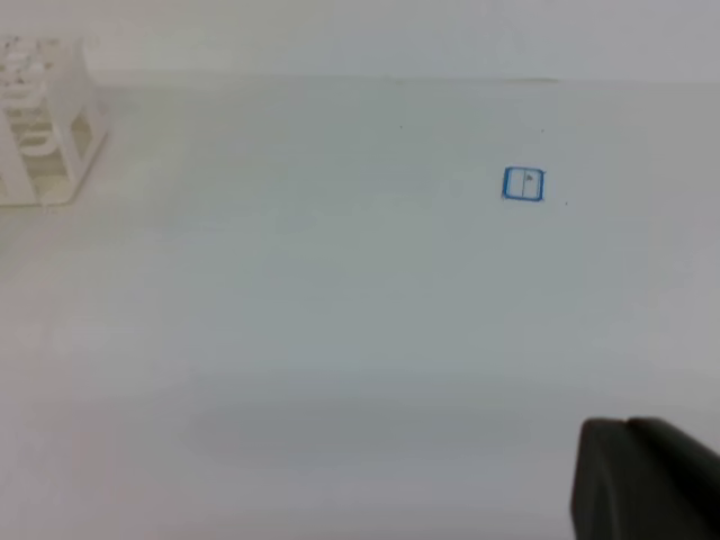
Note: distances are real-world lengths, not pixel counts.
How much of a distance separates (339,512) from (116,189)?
26.3 cm

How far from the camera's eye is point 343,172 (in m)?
0.462

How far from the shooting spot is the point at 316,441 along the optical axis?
30.2 centimetres

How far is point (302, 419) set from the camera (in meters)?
0.311

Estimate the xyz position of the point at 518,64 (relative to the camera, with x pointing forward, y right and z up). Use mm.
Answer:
(570, 141, 186)

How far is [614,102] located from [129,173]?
37.6 centimetres

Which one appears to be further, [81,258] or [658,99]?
[658,99]

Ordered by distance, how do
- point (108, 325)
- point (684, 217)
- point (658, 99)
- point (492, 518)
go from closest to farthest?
point (492, 518) → point (108, 325) → point (684, 217) → point (658, 99)

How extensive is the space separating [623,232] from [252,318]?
0.236 m

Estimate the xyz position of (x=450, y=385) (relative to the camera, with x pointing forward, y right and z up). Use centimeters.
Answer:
(32.9, 4.9, -4.6)

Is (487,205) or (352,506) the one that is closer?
(352,506)

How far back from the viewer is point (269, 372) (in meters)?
0.330

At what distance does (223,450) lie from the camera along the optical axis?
0.974 feet

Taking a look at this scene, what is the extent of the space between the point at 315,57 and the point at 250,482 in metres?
0.387

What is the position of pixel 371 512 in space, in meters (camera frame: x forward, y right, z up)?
(0.279, 0.010, -0.090)

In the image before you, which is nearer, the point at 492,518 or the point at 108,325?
the point at 492,518

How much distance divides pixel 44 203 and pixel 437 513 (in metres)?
0.299

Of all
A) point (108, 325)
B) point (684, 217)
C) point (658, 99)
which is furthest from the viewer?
point (658, 99)

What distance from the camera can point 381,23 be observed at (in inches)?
21.52

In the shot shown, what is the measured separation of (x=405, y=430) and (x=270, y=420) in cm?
6.1

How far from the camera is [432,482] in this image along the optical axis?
290 millimetres

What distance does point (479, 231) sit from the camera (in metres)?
0.420

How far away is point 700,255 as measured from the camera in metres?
0.411
